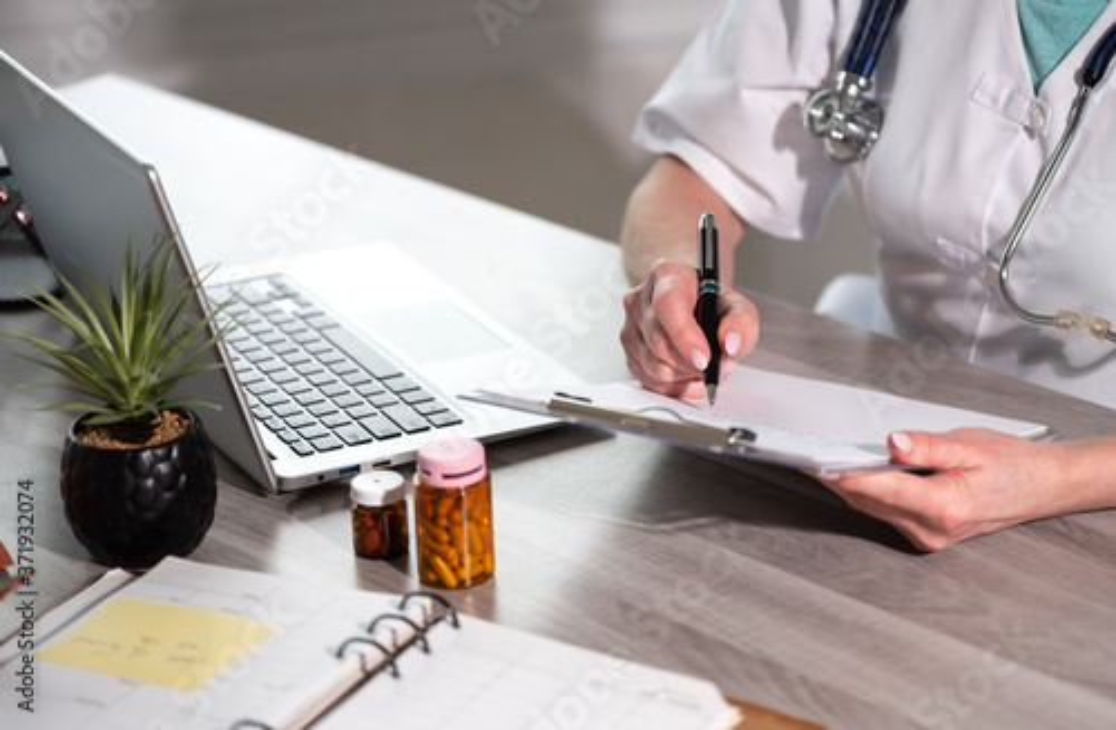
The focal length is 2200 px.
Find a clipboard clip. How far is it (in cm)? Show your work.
Position in the image: (652, 423)
Endpoints: (550, 402), (753, 443)
Size in the image = sqrt((753 - 550)^2 + (443 - 402)^2) = 207 px
True size: about 11.2 cm
Depth = focal length * true size / size in the image = 2200 * 11.2 / 207 = 119.0 cm
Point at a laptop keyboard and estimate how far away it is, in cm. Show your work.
Position in the image: (318, 373)
Endpoints: (206, 293), (445, 427)
Size in the image = sqrt((445 - 206)^2 + (427 - 293)^2) = 274 px
True size: about 16.9 cm
Depth = focal length * true size / size in the image = 2200 * 16.9 / 274 = 135.7 cm
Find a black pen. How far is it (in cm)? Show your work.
Position in the image: (710, 300)
Endpoints: (706, 213), (710, 405)
Size in the image = sqrt((710 - 706)^2 + (405 - 213)^2) = 192 px
True size: about 11.5 cm
Depth = focal length * true size / size in the image = 2200 * 11.5 / 192 = 131.8 cm
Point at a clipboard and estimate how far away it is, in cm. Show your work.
Position in the image: (759, 420)
Endpoints: (465, 398), (1054, 434)
Size in the image = sqrt((1054 - 465)^2 + (434 - 398)^2) = 590 px
True size: about 32.9 cm
Depth = focal length * true size / size in the image = 2200 * 32.9 / 590 = 122.7 cm
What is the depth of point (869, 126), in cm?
152.2
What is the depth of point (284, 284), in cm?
152.4
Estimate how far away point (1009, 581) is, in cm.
117.5
